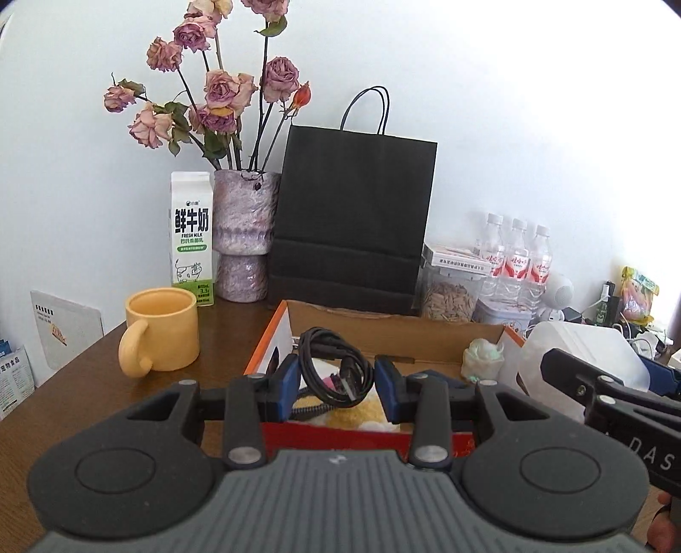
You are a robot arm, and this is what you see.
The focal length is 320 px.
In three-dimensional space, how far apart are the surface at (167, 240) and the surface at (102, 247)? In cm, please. 23.1 centimetres.
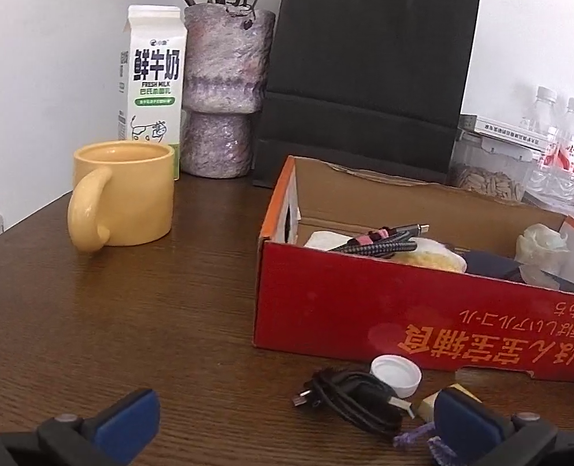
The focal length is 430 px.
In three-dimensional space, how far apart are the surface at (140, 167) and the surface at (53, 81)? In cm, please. 49.7 centimetres.
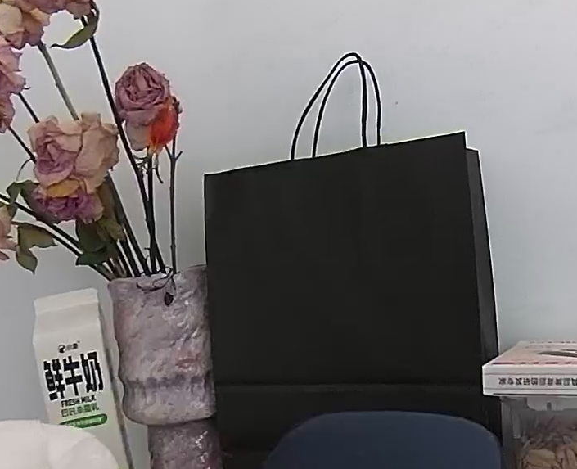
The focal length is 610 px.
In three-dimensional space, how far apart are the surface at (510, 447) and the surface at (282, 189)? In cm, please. 30.0 centimetres.
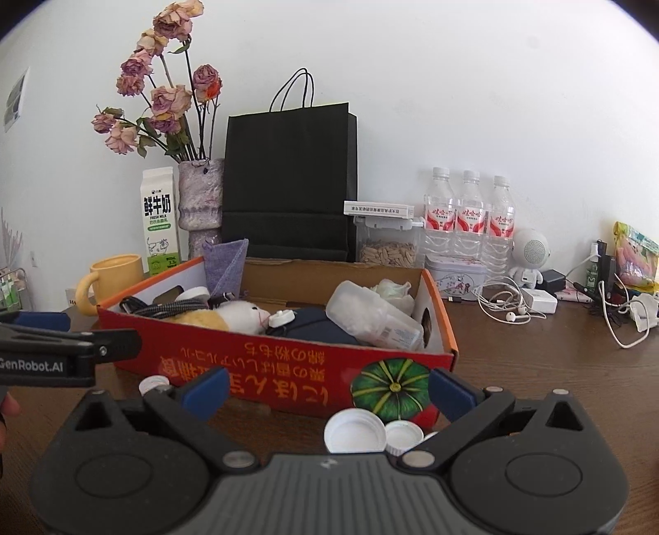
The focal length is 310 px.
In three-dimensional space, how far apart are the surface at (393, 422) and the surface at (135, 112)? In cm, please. 98.7 centimetres.
